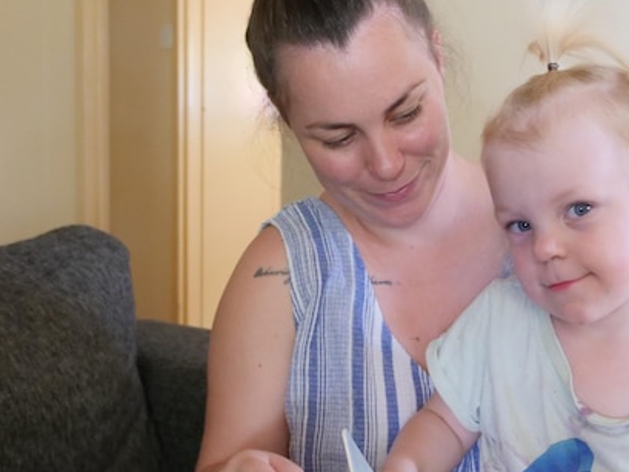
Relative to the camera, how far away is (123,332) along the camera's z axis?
6.16 feet

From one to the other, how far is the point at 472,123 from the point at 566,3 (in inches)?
42.1

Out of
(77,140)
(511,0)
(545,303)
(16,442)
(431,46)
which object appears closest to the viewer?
(545,303)

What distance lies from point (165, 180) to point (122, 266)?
7.13ft

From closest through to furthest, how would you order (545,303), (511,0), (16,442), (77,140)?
(545,303)
(16,442)
(511,0)
(77,140)

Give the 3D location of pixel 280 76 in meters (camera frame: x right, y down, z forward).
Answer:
(-0.04, -0.20, 1.15)

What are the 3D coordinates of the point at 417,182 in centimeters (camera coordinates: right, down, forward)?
(13, -7, 115)

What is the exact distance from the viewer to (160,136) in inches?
161

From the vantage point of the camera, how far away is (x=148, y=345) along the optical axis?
78.7 inches

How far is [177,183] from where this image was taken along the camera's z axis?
4044 millimetres

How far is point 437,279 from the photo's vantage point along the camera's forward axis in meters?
1.22

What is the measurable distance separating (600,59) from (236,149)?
8.80 feet

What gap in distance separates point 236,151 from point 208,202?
0.28 m

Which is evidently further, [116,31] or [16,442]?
[116,31]

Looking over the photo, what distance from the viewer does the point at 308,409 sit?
3.92 feet

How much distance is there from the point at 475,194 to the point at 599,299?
39 centimetres

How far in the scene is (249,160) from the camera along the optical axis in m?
4.22

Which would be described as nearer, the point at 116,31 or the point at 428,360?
the point at 428,360

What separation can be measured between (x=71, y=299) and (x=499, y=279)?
0.95m

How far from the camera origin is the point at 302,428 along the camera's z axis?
120 cm

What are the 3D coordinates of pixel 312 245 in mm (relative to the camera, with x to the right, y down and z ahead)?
(-2, 12, 1228)

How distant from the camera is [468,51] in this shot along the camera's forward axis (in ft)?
6.99

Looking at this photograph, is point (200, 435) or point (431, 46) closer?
point (431, 46)
